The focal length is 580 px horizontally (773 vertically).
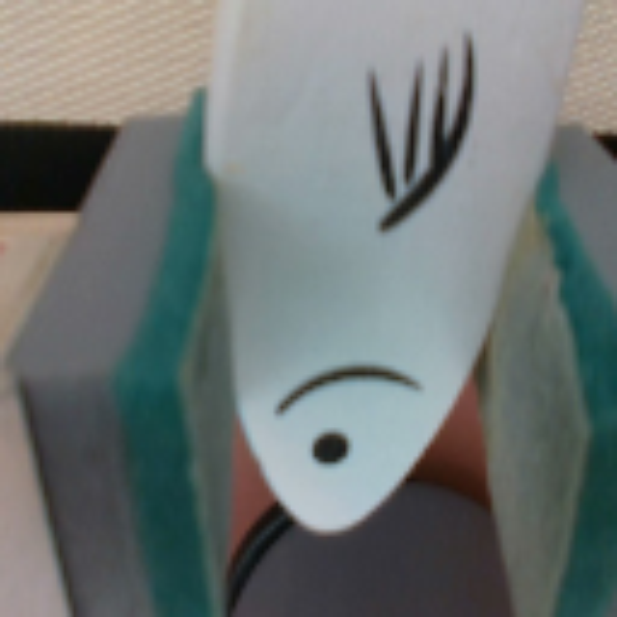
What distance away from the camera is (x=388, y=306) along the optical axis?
2.67 inches

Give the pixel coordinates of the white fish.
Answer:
[388,228]
